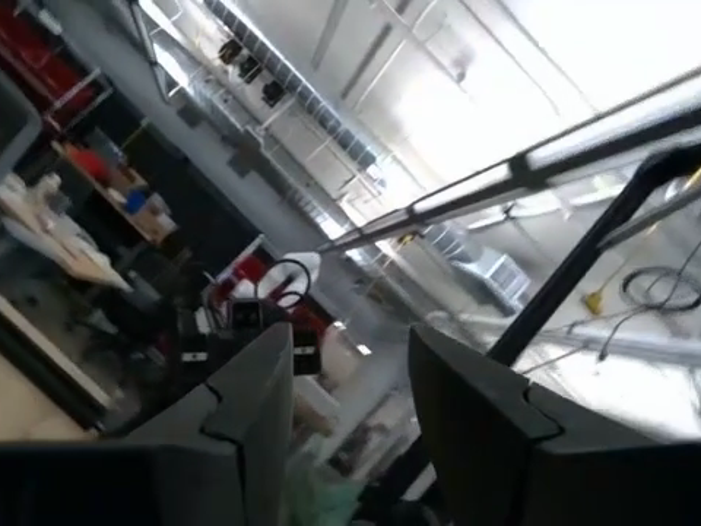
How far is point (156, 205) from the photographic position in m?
4.691

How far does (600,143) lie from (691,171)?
729mm

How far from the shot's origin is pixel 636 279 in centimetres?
254.7

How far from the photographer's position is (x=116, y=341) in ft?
13.809

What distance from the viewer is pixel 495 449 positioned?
69 millimetres

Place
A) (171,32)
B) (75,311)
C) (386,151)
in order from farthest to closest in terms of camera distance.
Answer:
(171,32) > (75,311) > (386,151)

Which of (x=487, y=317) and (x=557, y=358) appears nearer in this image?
(x=557, y=358)

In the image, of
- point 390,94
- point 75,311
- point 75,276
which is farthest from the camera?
point 75,311

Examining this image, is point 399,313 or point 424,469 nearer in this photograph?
point 424,469

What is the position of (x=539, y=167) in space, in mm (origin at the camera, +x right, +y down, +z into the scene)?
(746, -380, 1949)

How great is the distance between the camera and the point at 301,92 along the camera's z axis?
3878 mm

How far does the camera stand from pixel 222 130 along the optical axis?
4.910 metres

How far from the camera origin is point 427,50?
2.853 metres

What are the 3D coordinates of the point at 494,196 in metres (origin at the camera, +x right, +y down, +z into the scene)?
(0.699, -0.325, 2.390)

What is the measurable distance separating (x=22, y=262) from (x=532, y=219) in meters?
3.078

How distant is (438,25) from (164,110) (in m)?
3.227

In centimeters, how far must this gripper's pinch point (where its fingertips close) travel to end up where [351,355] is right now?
471.5

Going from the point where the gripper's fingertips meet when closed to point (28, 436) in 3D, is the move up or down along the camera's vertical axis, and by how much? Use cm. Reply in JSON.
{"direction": "down", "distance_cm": 19.3}

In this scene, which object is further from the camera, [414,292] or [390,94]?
[414,292]

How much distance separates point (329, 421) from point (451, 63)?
2200 millimetres

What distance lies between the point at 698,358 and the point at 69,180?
4.986 m

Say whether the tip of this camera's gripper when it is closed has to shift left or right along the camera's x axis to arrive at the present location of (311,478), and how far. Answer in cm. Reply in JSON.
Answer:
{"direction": "left", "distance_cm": 5.0}

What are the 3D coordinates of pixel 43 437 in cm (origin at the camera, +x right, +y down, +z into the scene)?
(-39.2, 22.3, 56.5)

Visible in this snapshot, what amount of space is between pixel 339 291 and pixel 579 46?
3.186 meters

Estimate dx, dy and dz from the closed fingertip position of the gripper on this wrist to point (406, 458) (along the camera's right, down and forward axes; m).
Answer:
(0.092, 0.304, 0.680)

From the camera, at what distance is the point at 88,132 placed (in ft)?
15.246

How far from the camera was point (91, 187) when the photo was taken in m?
4.348
